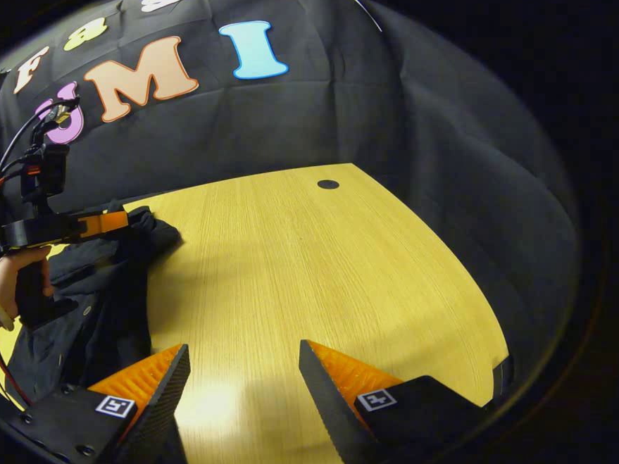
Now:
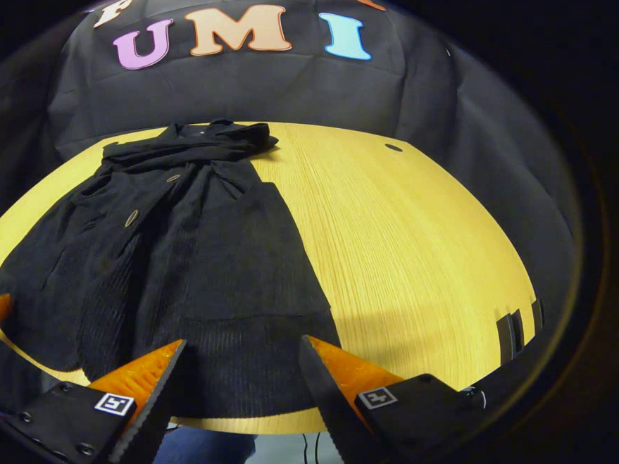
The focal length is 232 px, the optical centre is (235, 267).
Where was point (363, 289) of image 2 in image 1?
[211, 434]
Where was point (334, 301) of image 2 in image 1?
[185, 442]
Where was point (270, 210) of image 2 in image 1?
hidden
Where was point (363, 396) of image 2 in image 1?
on the gripper
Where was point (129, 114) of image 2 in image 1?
[73, 194]
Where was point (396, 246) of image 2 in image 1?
[263, 386]
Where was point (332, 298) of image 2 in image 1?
[184, 439]
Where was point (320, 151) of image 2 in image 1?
[228, 233]
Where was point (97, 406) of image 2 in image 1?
on the gripper
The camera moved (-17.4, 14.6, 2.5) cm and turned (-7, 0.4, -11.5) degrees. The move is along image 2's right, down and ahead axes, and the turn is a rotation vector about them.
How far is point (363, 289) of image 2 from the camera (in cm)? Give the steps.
Same point in image 1: (211, 434)
Lens distortion: too large to triangulate
Depth by eye ~ 17.8 cm
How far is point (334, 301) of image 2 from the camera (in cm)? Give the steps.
Same point in image 1: (185, 442)
Lens distortion: too large to triangulate
Depth by eye ~ 17.3 cm
